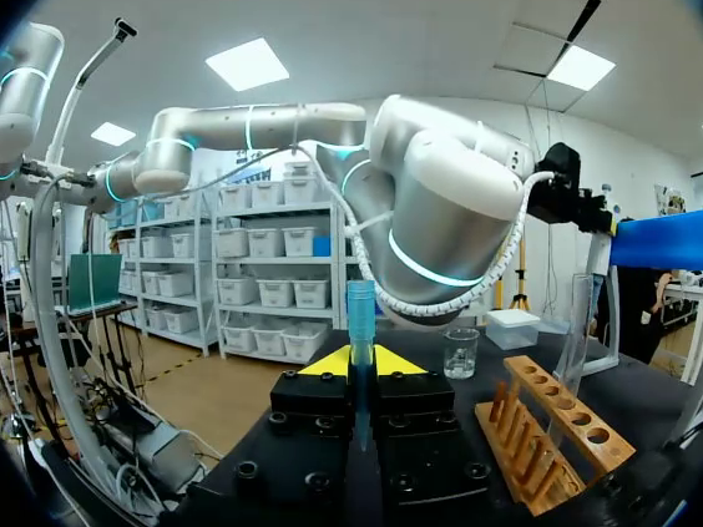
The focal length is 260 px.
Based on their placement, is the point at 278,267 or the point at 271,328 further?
the point at 278,267

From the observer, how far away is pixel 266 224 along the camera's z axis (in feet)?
8.325

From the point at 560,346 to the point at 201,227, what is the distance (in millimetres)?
2816

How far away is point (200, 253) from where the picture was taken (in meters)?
2.274

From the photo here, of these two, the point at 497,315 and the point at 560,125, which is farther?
the point at 560,125

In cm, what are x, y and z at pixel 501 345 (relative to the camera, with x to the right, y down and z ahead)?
(34.3, 19.4, 51.4)

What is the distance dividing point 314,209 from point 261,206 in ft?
1.598

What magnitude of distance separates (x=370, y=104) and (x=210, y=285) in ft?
8.414

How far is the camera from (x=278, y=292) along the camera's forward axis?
2.091 meters

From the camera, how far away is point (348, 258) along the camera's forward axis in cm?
195.0

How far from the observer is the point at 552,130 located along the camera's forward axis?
2021 mm

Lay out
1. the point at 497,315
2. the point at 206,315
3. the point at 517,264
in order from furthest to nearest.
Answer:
the point at 206,315 > the point at 517,264 > the point at 497,315

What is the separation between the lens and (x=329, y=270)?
247.5 centimetres

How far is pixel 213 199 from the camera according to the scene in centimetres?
226.4

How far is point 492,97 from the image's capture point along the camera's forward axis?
209.6 cm

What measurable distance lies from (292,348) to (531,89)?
336.7cm

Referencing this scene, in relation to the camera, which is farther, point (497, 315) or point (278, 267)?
point (278, 267)

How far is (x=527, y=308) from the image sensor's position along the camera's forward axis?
178.0 cm

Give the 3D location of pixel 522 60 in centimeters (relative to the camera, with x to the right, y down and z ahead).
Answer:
(146.6, -175.3, 138.5)

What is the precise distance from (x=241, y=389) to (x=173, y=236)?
167.2 centimetres

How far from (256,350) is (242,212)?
121.9 cm

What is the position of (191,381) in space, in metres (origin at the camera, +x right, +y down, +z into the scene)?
(-1.283, 0.951, 1.660)

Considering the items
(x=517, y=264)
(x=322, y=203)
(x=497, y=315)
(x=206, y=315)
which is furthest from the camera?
(x=206, y=315)
